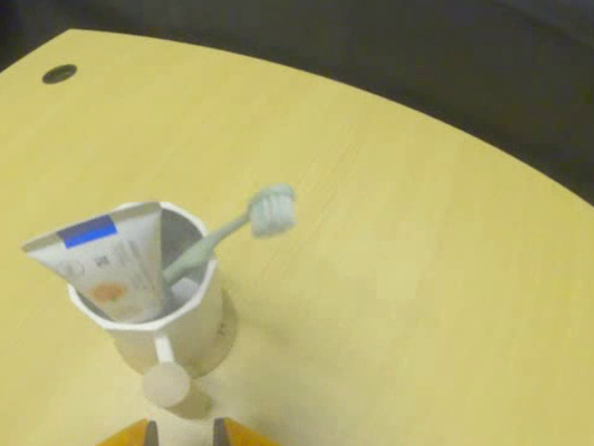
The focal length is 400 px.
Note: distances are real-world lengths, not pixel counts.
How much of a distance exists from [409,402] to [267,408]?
0.12 metres

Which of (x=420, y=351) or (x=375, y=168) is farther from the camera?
(x=375, y=168)

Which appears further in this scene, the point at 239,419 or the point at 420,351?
the point at 420,351

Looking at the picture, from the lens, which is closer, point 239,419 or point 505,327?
point 239,419

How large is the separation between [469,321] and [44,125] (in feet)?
1.90

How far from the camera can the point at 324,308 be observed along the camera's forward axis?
1.103 ft

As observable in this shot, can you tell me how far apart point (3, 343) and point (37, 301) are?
0.06 metres

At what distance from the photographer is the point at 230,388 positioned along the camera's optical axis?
282mm

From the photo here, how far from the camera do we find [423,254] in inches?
15.18

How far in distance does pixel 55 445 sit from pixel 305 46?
64.0 cm

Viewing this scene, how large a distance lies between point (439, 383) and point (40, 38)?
1050mm

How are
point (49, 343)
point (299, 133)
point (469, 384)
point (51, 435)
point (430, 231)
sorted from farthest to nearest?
point (299, 133) → point (430, 231) → point (469, 384) → point (49, 343) → point (51, 435)

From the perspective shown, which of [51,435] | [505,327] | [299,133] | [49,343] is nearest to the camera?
[51,435]

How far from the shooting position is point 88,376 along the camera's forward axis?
0.27 m

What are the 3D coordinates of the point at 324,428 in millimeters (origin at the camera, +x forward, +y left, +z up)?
(272, -33, -180)

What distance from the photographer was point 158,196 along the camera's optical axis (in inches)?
15.16

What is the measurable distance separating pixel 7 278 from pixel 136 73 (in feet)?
1.30

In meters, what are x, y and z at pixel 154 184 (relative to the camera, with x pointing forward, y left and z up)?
(0.395, 0.149, 0.049)

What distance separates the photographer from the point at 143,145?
0.43m

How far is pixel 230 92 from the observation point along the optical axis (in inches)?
19.87

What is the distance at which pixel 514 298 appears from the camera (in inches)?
14.59

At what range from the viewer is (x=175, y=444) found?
244 mm

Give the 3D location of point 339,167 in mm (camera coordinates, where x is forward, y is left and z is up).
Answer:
(442, -51, 72)
